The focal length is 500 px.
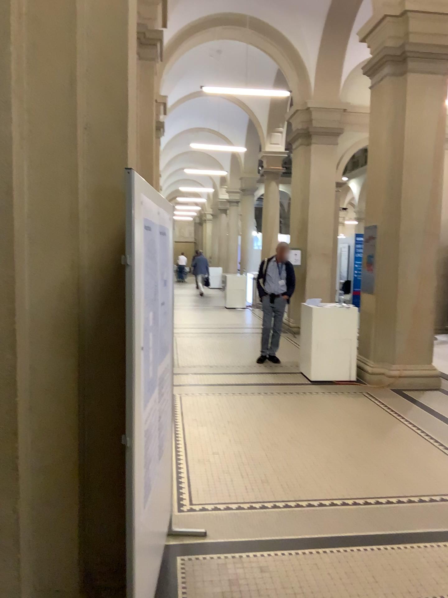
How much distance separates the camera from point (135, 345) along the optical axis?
1784 millimetres

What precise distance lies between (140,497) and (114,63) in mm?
1690

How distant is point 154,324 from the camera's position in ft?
7.32

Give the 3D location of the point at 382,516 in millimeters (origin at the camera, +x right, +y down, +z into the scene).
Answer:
(1011, 1402, 3180)

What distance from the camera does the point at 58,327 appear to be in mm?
1873

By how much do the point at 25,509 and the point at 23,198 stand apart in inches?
45.6

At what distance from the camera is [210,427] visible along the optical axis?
15.3 ft

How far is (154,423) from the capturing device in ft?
7.32

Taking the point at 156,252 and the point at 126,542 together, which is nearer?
the point at 126,542

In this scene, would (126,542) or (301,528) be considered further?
(301,528)

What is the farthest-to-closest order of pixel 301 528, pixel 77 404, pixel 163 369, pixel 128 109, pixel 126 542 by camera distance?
1. pixel 301 528
2. pixel 163 369
3. pixel 128 109
4. pixel 77 404
5. pixel 126 542

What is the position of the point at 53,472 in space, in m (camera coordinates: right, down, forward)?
(-0.67, 0.68, 1.93)

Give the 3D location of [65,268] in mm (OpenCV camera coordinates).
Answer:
(-598, -107, 1859)

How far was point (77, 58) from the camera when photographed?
1.82 m

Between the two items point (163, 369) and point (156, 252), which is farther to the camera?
point (163, 369)

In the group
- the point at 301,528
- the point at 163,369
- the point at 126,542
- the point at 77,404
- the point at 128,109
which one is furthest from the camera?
the point at 301,528

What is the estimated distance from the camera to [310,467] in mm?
3877

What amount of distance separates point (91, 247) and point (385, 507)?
260cm

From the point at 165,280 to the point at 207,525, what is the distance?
1636 mm

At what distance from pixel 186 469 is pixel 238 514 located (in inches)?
28.1

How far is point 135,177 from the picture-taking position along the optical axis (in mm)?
1856

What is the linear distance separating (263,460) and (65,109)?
3.08 m

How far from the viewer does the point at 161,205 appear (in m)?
2.16
